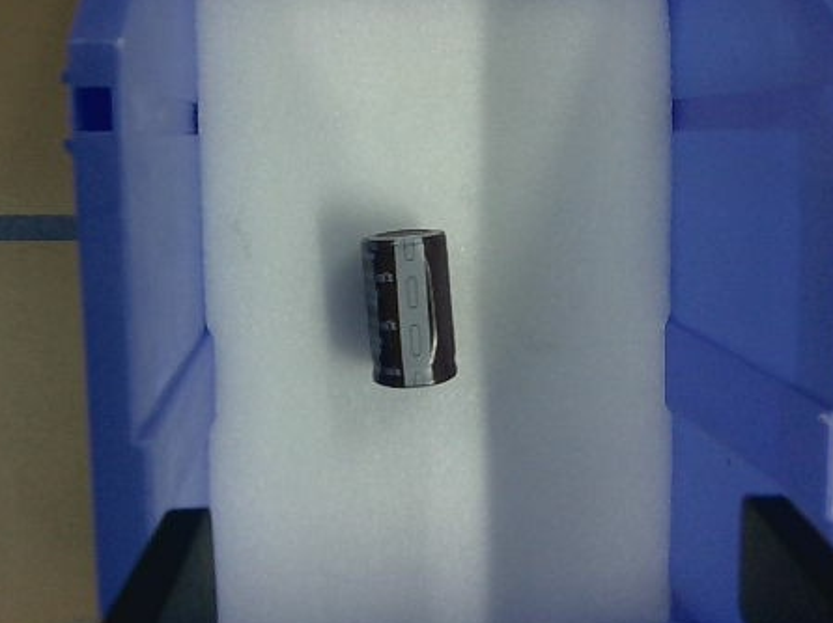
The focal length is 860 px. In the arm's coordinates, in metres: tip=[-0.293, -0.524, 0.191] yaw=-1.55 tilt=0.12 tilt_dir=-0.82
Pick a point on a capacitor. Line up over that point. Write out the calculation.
Capacitor: pixel (408, 280)
Spot straight below the gripper: (406, 361)
Error right in the image ≈ 0.002 m
Error up in the image ≈ 0.028 m
Image right, in the arm's axes = (cos(yaw), sin(yaw)) = (cos(-1.55), sin(-1.55)) = (0.021, -1.000)
Image up, in the arm's axes = (-sin(yaw), cos(yaw)) = (1.000, 0.021)
Move = error right · image right + error up · image up = 0.002 · (0.021, -1.000) + 0.028 · (1.000, 0.021) = (0.028, -0.001) m
Target = tip + move = (-0.293, -0.524) + (0.028, -0.001) = (-0.265, -0.525) m
Length of the move = √(0.028² + (-0.001)²) = 0.028 m
Lined up before the move (within 0.02 m)? 0.028 ≥ 0.02, so no
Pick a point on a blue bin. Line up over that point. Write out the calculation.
Blue bin: pixel (781, 53)
Spot straight below the gripper: (406, 361)
Error right in the image ≈ 0.116 m
Error up in the image ≈ 0.102 m
Image right, in the arm's axes = (cos(yaw), sin(yaw)) = (cos(-1.55), sin(-1.55)) = (0.021, -1.000)
Image up, in the arm's axes = (-sin(yaw), cos(yaw)) = (1.000, 0.021)
Move = error right · image right + error up · image up = 0.116 · (0.021, -1.000) + 0.102 · (1.000, 0.021) = (0.104, -0.114) m
Target = tip + move = (-0.293, -0.524) + (0.104, -0.114) = (-0.189, -0.638) m
Length of the move = √(0.104² + (-0.114)²) = 0.154 m
Lined up before the move (within 0.02 m)? 0.154 ≥ 0.02, so no
